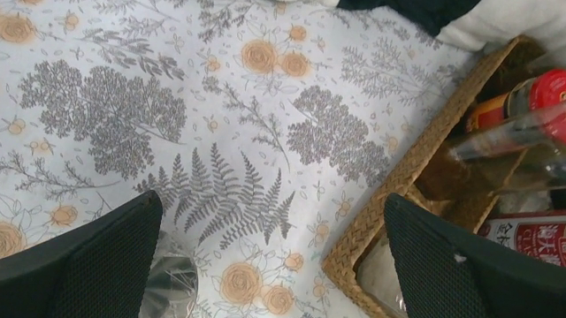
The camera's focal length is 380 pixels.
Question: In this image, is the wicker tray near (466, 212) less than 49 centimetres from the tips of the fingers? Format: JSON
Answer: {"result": true}

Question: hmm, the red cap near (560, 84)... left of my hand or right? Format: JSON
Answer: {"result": "right"}

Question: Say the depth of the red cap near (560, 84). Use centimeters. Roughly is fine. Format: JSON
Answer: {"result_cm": 33}

